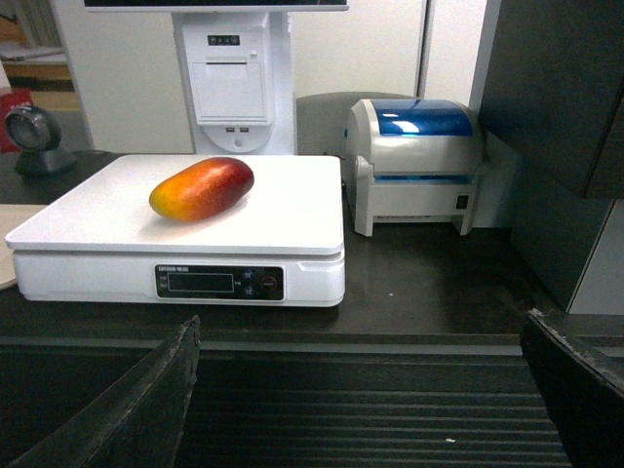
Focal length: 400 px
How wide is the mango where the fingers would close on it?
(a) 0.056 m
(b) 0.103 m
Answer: a
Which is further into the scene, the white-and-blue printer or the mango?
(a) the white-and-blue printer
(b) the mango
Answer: a
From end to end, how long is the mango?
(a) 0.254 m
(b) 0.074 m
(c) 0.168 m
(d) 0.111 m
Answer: d
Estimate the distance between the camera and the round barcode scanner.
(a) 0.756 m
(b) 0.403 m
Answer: a
